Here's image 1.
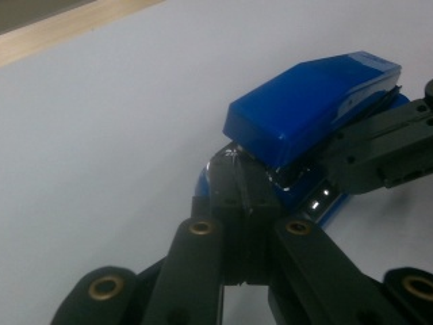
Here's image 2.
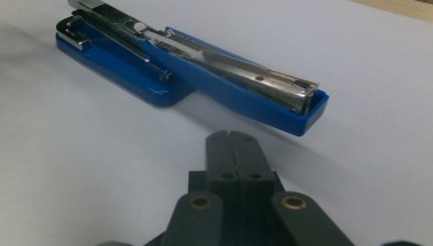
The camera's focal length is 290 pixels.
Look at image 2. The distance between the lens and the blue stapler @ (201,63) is sixteen centimetres.
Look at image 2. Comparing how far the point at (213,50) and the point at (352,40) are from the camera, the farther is the point at (352,40).
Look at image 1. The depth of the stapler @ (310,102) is nine centimetres.
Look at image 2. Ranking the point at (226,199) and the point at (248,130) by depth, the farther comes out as the point at (248,130).
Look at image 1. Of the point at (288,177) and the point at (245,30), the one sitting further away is the point at (245,30).
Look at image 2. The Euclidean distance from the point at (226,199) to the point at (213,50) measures eleven centimetres.
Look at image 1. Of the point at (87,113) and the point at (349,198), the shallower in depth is the point at (349,198).
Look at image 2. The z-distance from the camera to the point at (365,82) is twenty centimetres.
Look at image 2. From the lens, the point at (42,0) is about thirty centimetres away.
